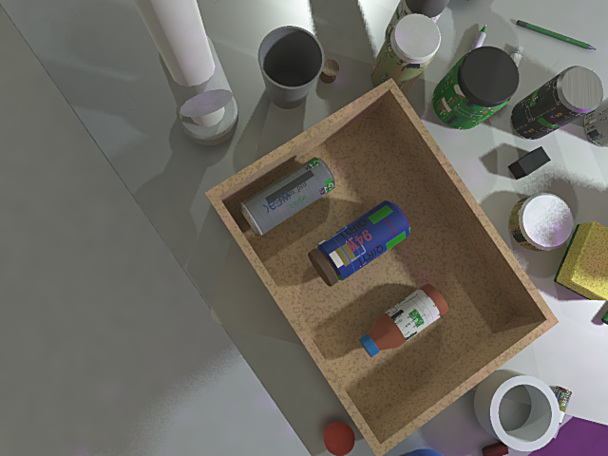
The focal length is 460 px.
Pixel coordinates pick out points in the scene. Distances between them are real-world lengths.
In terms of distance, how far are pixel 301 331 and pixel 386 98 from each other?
1.135 feet

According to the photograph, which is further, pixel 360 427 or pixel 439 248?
pixel 439 248

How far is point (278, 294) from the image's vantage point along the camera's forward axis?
0.588 metres

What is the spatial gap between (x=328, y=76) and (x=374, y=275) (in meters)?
0.302

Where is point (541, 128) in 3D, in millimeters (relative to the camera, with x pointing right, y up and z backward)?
(348, 146, -677)

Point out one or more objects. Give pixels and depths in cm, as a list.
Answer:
- pen [554, 35]: 74.4 cm
- bottle [405, 320]: 62.3 cm
- jar [359, 242]: 61.6 cm

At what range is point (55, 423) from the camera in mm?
1333

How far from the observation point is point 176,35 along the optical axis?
40.7cm

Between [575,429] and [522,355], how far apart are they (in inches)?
22.55

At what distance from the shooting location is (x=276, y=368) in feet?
2.134

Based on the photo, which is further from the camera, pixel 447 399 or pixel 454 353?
pixel 454 353

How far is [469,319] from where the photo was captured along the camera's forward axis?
68.0 cm

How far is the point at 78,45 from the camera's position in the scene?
67.9cm

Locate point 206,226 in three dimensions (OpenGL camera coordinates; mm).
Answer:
(-140, 2, -665)

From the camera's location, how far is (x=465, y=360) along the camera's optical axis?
2.147ft

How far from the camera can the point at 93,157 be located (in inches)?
56.40

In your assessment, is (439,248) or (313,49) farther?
(439,248)

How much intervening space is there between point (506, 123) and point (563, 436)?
0.796 m
